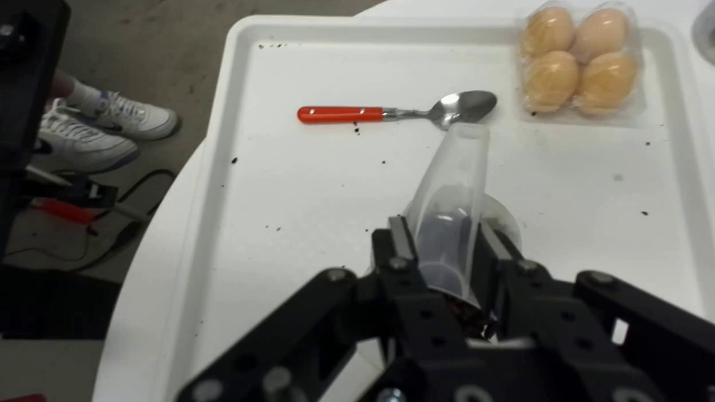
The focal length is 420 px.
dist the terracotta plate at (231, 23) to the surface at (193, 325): not in frame
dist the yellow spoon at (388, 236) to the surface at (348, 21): yellow spoon not visible
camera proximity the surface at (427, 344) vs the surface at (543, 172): the surface at (427, 344)
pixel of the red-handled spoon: (346, 115)
